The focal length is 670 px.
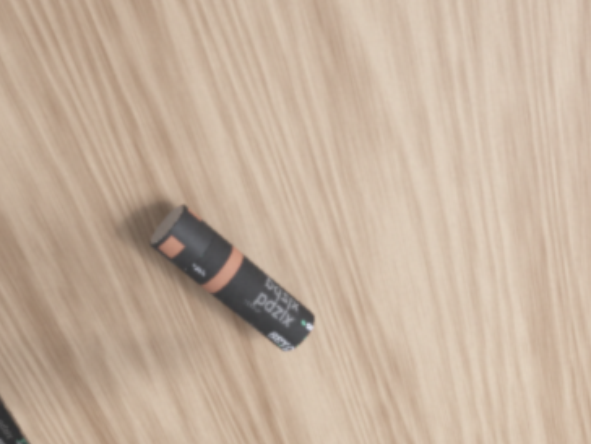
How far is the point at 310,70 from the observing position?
0.174 metres

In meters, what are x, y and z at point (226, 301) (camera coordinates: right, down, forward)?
(-0.019, 0.022, 0.181)

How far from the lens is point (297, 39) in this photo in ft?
0.562

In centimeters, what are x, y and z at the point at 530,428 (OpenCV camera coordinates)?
(8.1, 7.1, 22.8)

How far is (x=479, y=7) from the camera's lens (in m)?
0.174

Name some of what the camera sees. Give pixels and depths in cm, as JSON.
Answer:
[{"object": "battery", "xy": [232, 278], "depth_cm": 17.7}]

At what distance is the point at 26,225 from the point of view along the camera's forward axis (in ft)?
0.588

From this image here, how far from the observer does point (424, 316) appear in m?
0.206

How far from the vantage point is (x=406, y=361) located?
0.211 meters

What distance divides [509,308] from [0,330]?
0.502 feet

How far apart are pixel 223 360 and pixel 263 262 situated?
35mm

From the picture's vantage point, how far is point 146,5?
6.45 inches

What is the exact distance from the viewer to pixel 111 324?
0.634 feet
